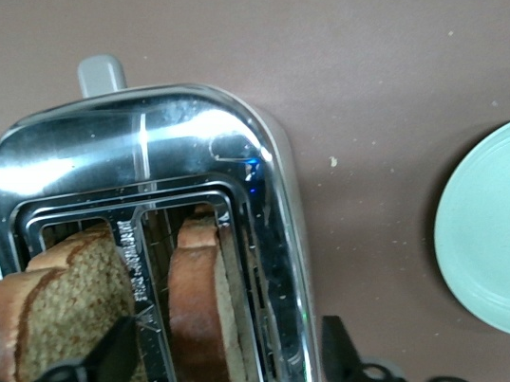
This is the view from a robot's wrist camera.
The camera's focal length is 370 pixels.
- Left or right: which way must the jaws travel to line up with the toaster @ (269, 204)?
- Right
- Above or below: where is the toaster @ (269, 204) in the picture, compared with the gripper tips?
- Above
